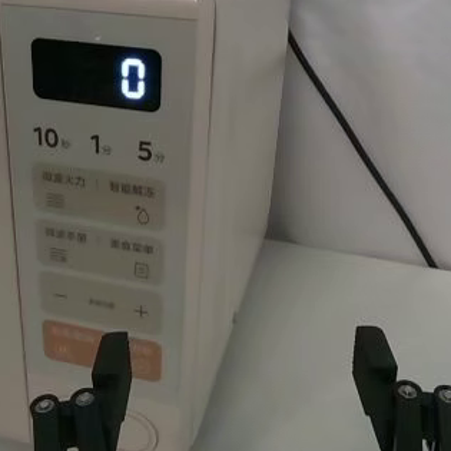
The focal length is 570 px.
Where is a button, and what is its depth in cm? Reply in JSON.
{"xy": [122, 307], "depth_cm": 25.1}
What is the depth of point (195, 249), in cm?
23.6
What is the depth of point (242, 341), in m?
0.42
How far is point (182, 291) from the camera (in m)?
0.24
